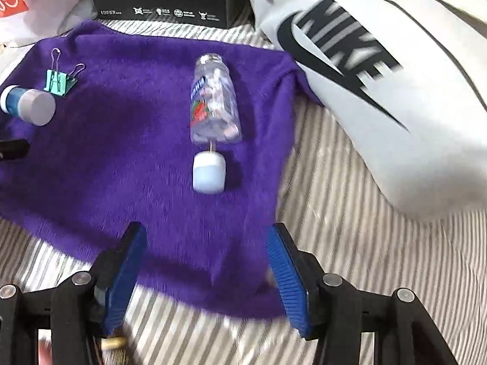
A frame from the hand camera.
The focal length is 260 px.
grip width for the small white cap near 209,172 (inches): 0.9
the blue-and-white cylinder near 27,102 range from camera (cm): 21.7
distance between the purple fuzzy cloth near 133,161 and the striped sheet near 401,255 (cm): 23.3
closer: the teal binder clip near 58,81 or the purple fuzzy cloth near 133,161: purple fuzzy cloth
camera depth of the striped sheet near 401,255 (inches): 6.1
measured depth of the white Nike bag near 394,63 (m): 0.125
